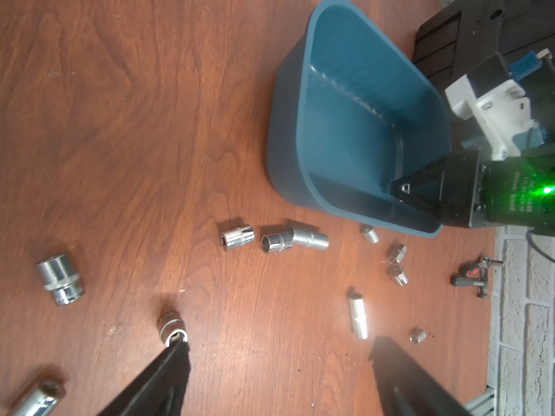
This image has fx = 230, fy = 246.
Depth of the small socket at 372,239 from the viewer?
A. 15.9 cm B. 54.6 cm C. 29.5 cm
C. 29.5 cm

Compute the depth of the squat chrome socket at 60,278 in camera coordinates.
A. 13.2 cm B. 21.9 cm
A. 13.2 cm

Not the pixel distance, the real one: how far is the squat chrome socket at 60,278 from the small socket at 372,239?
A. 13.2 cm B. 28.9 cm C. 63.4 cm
B. 28.9 cm

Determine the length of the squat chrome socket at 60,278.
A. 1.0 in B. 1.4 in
A. 1.0 in

